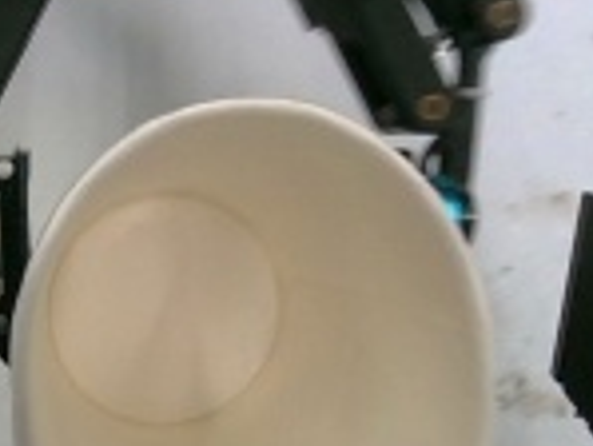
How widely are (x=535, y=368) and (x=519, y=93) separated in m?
0.112

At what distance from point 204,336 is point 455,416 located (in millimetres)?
49

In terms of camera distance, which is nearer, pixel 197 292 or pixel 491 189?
pixel 197 292

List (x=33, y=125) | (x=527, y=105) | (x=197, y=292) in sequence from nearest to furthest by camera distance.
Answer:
(x=197, y=292)
(x=33, y=125)
(x=527, y=105)

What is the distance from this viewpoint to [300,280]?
0.512 feet

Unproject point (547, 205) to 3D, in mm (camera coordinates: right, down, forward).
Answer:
(84, -5, 307)

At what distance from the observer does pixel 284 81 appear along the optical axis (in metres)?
0.326

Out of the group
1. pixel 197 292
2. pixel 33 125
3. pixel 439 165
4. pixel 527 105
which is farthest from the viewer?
pixel 527 105

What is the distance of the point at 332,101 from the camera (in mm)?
323

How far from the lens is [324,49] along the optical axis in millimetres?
336

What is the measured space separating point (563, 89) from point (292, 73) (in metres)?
0.100

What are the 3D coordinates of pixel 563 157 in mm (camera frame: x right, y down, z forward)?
(92, -22, 320)

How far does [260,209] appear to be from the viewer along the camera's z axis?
15.2 centimetres

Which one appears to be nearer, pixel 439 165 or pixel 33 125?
pixel 439 165

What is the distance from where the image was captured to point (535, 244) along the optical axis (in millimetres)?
297

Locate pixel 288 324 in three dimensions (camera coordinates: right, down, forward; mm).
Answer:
(-2, 19, 160)

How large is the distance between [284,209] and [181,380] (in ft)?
0.127

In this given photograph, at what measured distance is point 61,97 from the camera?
0.309 metres

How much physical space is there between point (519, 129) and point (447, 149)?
15.2 centimetres

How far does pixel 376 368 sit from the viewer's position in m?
0.146

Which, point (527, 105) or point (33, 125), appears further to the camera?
point (527, 105)

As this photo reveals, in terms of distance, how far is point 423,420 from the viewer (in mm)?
138

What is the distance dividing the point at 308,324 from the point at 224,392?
2.1 cm
